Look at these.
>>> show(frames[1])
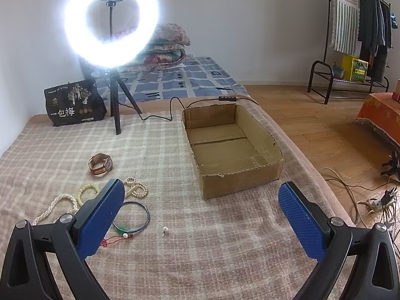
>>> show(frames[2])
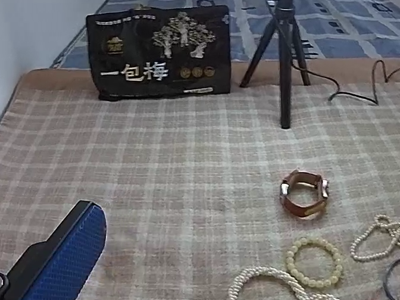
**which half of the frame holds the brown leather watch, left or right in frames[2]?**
Right.

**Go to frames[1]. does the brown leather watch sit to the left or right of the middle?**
Left.

